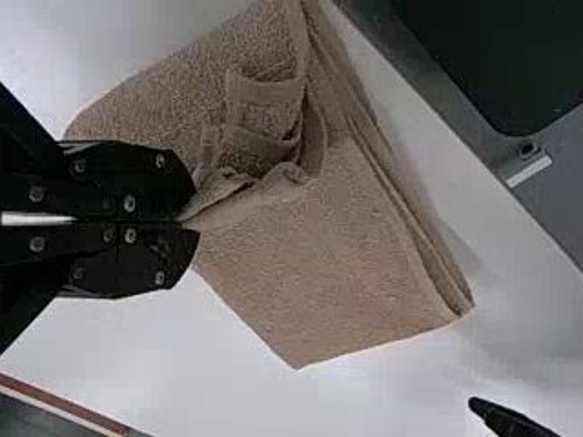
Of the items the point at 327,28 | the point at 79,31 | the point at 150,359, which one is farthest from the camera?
the point at 150,359

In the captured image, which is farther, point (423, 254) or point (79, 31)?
point (423, 254)

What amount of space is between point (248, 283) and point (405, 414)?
27.5 centimetres

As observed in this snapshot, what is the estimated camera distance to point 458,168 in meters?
0.25

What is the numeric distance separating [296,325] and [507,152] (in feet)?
3.16

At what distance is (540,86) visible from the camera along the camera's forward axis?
635mm

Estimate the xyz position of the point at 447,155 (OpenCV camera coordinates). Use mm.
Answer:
(102, -41, 248)

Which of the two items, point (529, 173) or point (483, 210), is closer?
point (483, 210)

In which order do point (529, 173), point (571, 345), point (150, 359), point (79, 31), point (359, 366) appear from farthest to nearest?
point (529, 173) > point (150, 359) > point (359, 366) > point (571, 345) > point (79, 31)

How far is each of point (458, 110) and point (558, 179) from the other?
388mm

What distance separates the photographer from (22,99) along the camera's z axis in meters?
0.28

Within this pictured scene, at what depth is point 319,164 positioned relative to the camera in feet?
0.78

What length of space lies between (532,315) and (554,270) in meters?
0.06

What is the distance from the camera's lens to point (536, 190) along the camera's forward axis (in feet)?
3.64

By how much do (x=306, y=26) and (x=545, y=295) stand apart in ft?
0.92

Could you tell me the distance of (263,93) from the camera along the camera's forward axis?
0.726 ft

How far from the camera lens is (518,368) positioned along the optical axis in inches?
14.55

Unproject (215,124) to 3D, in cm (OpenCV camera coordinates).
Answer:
(-4.5, -5.7, 24.5)

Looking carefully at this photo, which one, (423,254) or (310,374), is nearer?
(423,254)

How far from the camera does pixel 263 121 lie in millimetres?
227

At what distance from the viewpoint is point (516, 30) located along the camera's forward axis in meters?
0.59

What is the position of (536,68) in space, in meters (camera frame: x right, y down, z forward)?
(0.411, -0.253, 0.619)

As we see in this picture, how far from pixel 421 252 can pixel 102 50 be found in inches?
9.64
